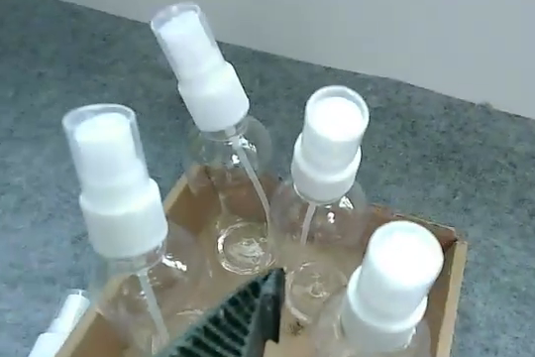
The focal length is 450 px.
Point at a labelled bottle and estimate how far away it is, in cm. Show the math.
Pixel: (320, 210)
Edges: (270, 205), (367, 204)
Size in the image = sqrt((367 - 270)^2 + (205 - 204)^2) = 97 px
Actual size ≈ 3.9 cm
Distance = focal length * actual size / size in the image = 450 * 3.9 / 97 = 18.1 cm
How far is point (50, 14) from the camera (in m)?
0.386
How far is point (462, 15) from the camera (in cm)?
29.8
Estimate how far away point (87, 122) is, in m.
0.122
